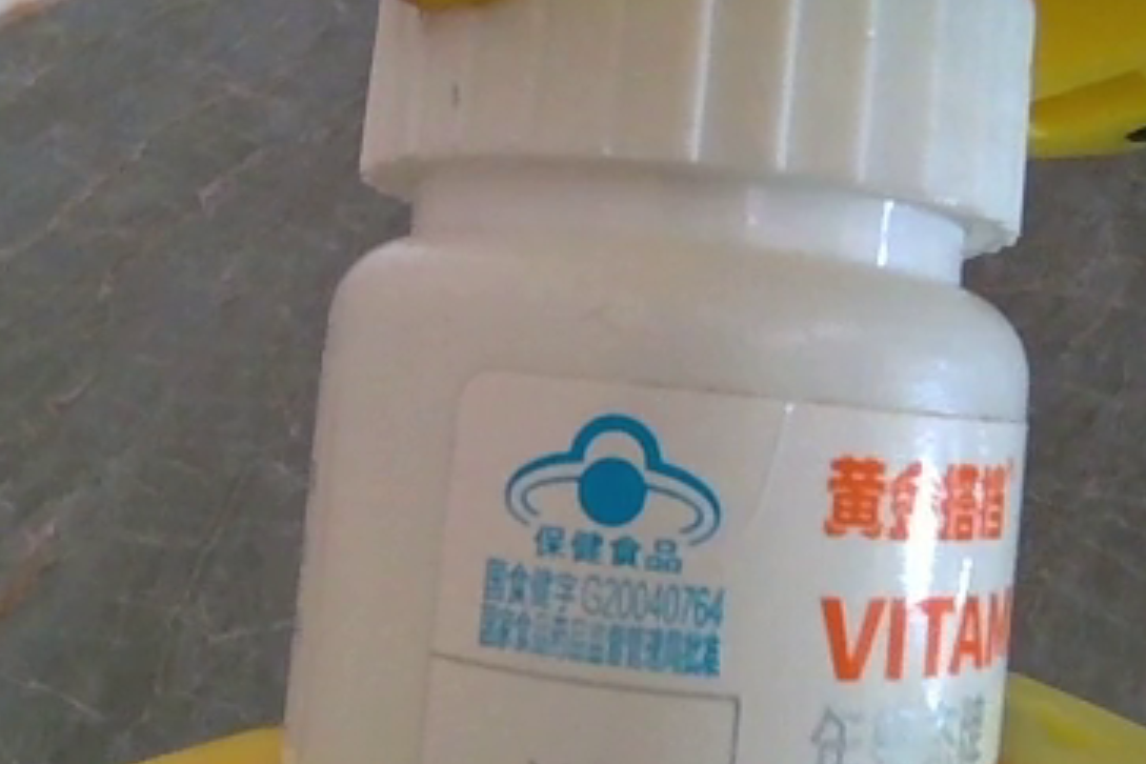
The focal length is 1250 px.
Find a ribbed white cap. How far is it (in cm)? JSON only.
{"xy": [825, 39], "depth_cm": 6.6}
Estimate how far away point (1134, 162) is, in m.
0.447
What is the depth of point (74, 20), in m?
0.506
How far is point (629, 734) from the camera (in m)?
0.063
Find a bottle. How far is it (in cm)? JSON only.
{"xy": [658, 601], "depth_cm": 6.3}
